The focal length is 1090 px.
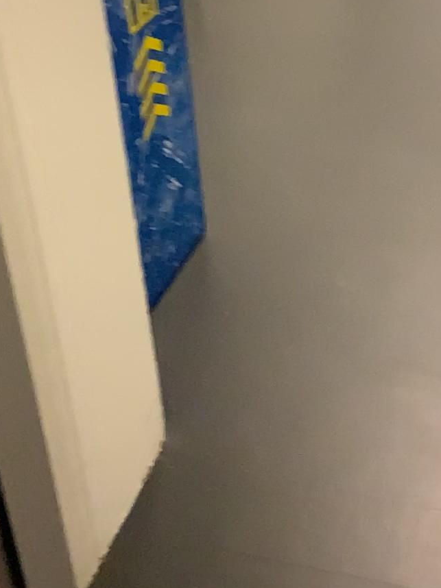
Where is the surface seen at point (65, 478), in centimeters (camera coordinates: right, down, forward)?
(-21, 25, 157)

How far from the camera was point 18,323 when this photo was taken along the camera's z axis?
54.9 inches

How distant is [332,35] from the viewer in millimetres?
3551

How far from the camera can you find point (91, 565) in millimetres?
1777

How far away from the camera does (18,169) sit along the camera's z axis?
4.56 ft

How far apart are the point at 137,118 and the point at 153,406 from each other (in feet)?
1.88

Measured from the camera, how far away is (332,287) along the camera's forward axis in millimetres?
2412

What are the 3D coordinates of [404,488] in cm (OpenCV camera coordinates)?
(32, 33, 192)

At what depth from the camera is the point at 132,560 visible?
1837mm

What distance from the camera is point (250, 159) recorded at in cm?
291

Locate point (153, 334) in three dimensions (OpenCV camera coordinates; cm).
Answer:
(-14, 8, 229)

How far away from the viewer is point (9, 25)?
132cm

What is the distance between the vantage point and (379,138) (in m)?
2.95
